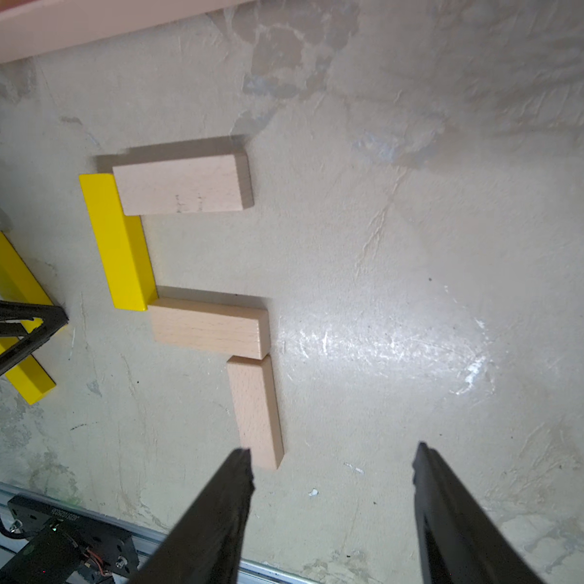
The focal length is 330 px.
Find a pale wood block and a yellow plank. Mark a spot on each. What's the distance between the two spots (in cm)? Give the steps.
Pale wood block: pixel (197, 325), depth ≈ 23.2 cm
Yellow plank: pixel (119, 232), depth ≈ 22.5 cm
Gap across the image ≈ 7.9 cm
Depth gap = 23.2 - 22.5 = 0.7 cm
Straight-line distance = sqrt(gap across the image^2 + depth gap^2) = sqrt(7.9^2 + 0.7^2) = 7.9 cm
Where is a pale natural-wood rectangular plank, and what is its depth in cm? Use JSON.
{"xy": [187, 185], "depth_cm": 19.8}
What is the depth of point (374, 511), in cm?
26.3
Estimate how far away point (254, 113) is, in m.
0.187
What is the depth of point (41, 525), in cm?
42.1
